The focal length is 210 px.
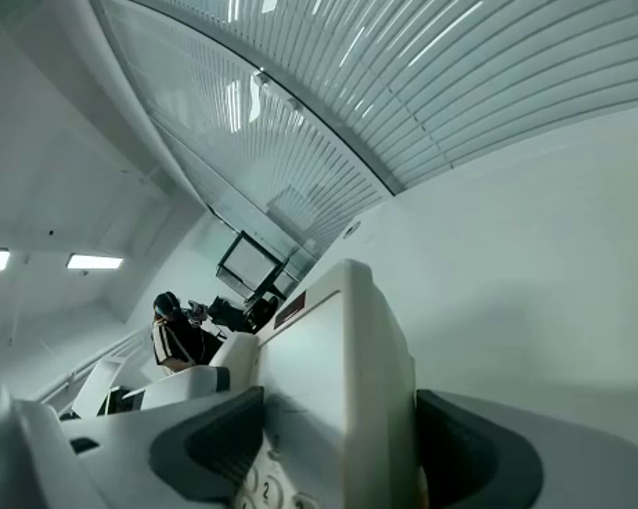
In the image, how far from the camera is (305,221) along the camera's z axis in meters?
1.142

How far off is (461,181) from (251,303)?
2.240 m

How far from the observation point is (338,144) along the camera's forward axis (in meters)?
0.490

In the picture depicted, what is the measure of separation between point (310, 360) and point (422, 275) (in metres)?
0.183

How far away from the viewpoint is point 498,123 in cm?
23.4

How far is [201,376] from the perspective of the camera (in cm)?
9.3

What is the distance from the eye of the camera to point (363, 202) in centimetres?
65.0

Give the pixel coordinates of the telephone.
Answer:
(302,482)

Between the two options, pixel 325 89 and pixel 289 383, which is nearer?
pixel 289 383

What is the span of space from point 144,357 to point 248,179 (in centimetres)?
458.1

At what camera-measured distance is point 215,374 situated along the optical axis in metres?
0.094

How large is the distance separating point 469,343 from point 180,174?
3265 millimetres

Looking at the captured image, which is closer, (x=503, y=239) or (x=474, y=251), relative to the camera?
(x=503, y=239)

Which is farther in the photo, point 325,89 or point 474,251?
point 325,89

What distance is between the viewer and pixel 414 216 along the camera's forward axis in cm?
33.8

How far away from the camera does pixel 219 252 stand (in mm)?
4169

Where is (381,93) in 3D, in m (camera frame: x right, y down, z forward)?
(0.111, -0.308, 0.342)

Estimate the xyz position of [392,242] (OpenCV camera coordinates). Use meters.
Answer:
(0.121, -0.021, 0.336)
